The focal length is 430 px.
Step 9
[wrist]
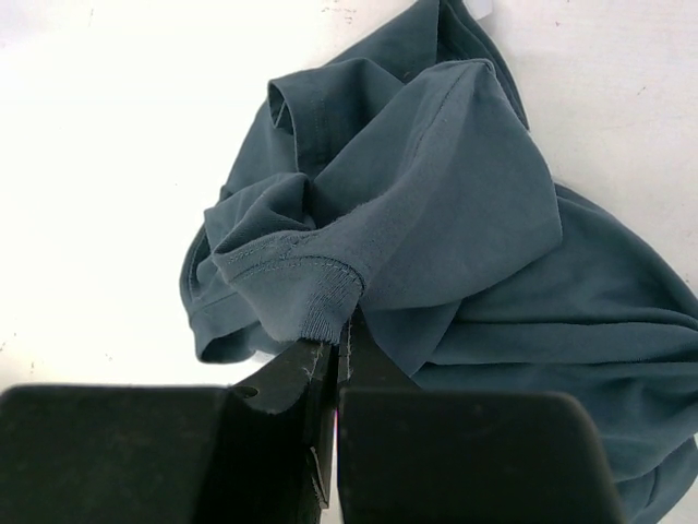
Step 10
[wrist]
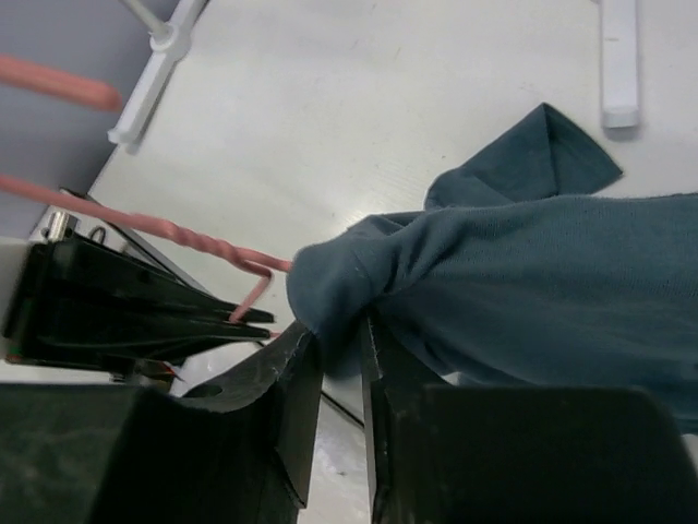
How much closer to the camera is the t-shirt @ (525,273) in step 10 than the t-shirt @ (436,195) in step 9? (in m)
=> 0.036 m
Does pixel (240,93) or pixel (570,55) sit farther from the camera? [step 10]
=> Pixel (240,93)
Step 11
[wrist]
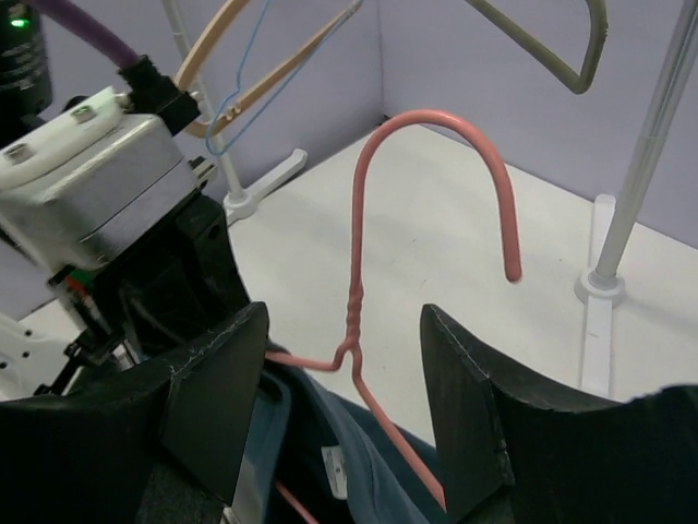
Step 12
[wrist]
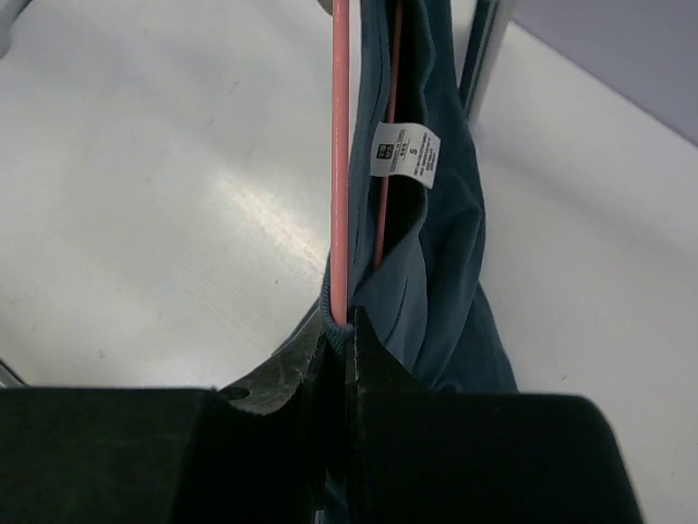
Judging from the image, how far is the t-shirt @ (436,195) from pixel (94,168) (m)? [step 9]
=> 0.337 m
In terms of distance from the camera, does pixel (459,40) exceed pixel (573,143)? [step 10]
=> Yes
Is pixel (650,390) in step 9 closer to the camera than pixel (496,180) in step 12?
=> Yes
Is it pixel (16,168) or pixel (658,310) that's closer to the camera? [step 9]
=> Pixel (658,310)
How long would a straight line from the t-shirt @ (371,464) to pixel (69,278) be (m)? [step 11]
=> 0.165 m
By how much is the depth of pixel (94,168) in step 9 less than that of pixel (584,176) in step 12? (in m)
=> 0.105 m
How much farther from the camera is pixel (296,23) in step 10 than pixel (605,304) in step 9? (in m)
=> 0.407 m
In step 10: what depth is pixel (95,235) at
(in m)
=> 0.638 m
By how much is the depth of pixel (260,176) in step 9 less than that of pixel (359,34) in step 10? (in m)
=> 0.278 m
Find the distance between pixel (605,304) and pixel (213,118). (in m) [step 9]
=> 0.301 m
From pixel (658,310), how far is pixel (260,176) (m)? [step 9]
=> 0.235 m
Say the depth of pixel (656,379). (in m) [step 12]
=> 0.451 m
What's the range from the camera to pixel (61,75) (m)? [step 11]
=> 0.563 m
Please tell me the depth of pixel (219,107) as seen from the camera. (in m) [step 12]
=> 0.522 m
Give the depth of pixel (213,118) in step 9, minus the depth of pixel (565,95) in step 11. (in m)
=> -0.319 m
